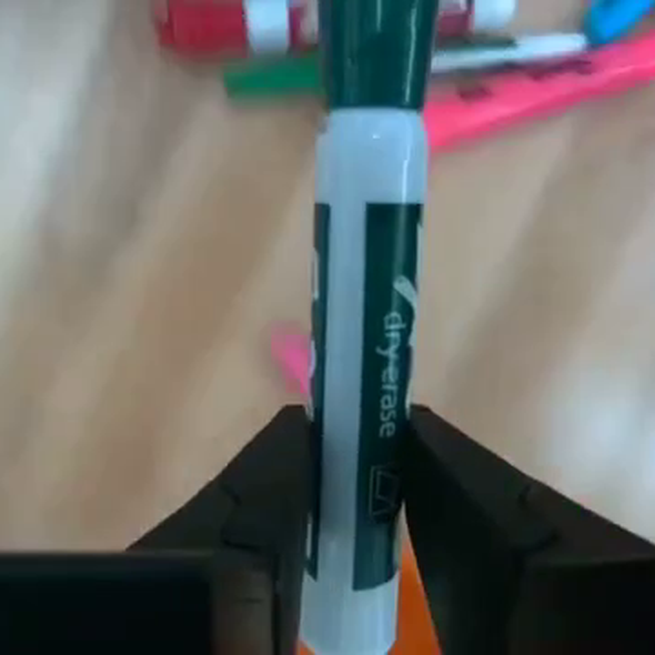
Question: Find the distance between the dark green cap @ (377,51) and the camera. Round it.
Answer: Approximately 8 cm.

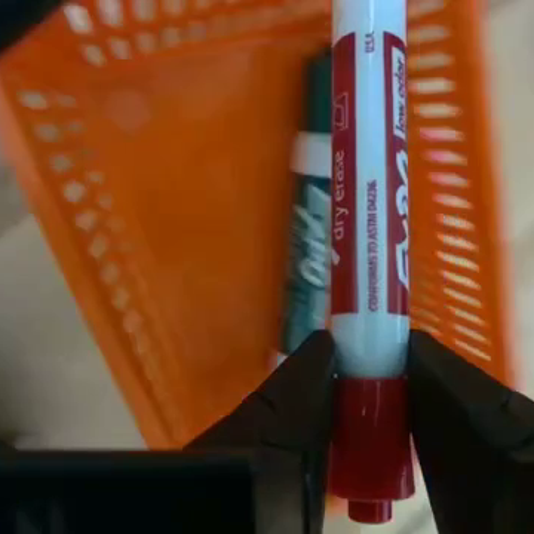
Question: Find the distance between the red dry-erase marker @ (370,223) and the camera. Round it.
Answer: Approximately 9 cm.

